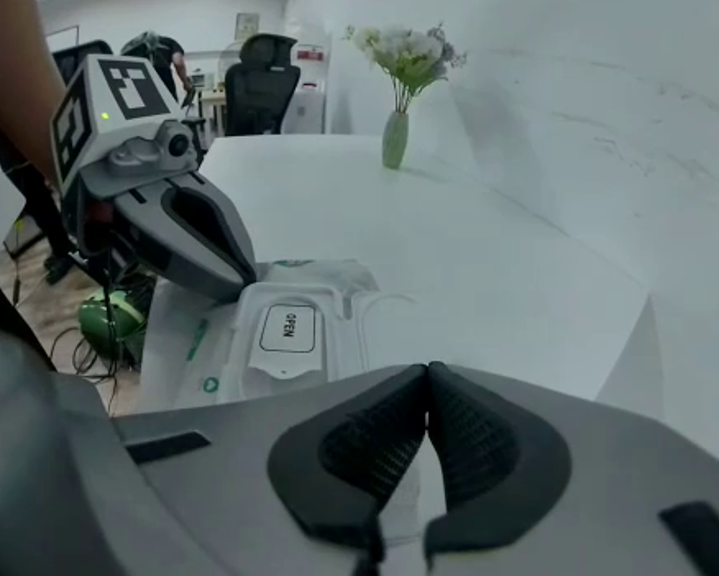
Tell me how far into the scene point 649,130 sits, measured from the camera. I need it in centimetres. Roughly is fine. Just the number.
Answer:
17
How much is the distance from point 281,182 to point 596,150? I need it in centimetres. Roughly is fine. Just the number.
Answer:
61
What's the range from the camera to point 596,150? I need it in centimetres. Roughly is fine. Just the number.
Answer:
27
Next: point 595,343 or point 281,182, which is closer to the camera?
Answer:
point 595,343
